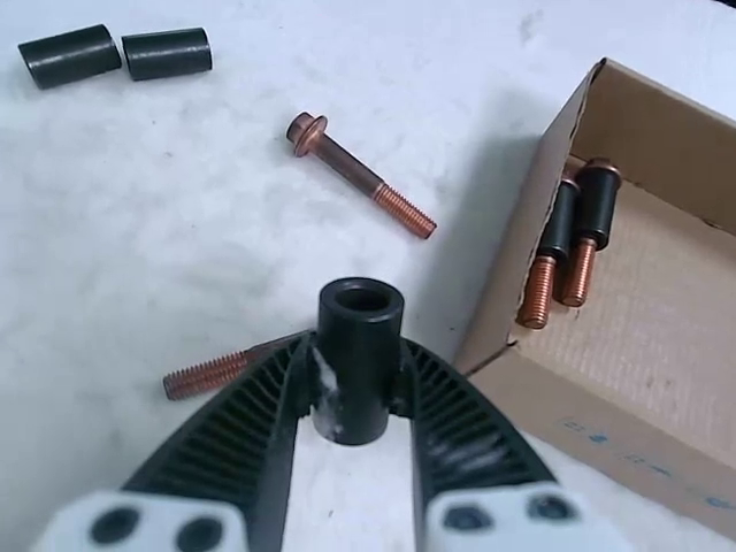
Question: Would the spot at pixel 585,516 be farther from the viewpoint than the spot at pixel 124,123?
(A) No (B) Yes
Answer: A

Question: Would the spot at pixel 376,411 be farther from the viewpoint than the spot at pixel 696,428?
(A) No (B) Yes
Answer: A

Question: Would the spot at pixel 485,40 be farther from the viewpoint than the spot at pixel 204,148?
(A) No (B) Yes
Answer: B

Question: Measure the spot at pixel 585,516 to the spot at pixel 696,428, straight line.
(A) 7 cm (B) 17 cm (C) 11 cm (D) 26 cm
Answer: B

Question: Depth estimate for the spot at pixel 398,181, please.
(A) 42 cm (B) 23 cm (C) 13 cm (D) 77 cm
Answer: B

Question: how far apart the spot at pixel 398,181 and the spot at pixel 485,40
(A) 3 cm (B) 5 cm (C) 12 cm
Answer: C

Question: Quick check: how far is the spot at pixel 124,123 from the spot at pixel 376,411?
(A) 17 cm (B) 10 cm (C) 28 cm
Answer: A

